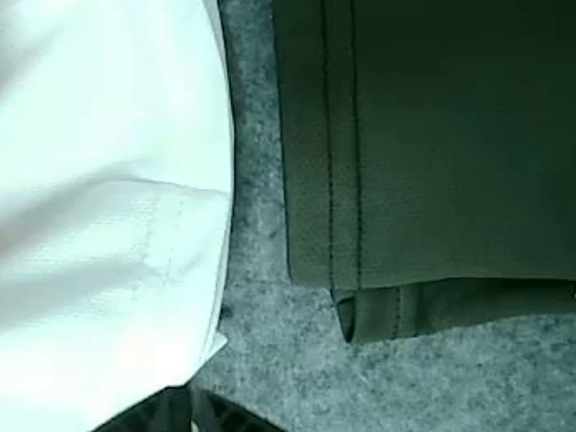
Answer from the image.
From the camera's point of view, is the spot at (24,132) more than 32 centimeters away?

No

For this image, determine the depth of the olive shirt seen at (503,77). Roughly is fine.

It's about 19 centimeters away.

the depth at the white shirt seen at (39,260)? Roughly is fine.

About 18 centimeters from the camera.

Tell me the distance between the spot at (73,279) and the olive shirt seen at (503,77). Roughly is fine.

Estimated: 12 centimeters.

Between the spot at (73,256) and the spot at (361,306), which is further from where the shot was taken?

The spot at (361,306).

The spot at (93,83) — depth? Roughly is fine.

I'd estimate 19 centimeters.

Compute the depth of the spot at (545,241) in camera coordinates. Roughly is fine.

Approximately 20 centimeters.

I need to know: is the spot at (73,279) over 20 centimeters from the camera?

No

